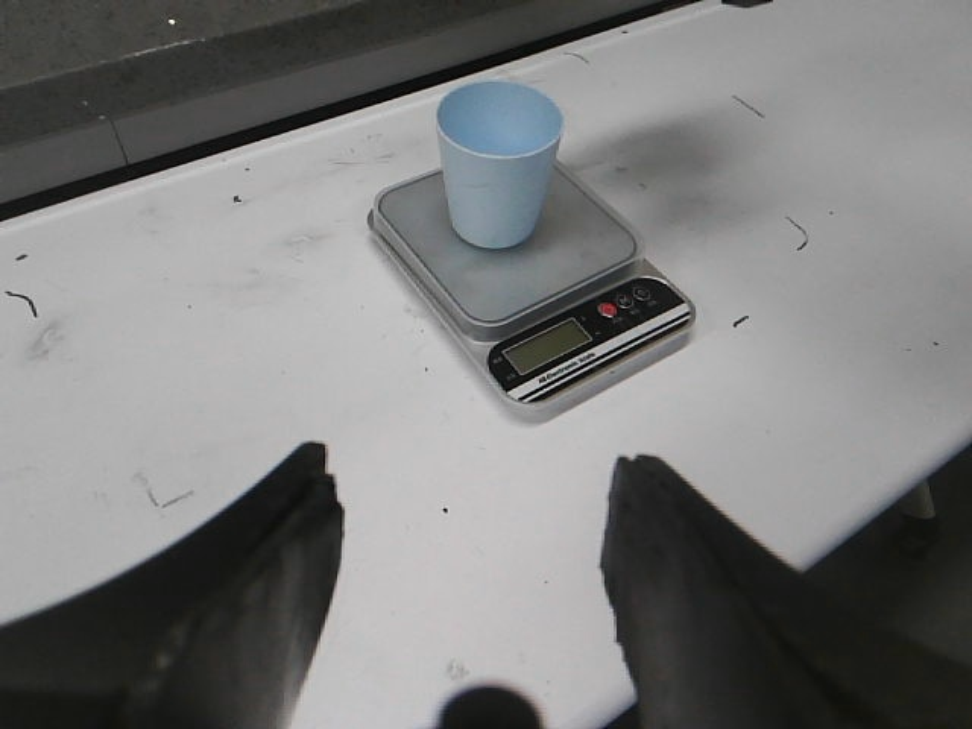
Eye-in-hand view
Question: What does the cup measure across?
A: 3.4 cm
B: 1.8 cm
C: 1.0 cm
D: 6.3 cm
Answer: D

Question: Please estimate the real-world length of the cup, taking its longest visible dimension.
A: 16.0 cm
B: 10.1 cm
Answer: B

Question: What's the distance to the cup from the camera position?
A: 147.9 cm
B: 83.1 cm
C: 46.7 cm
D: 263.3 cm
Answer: C

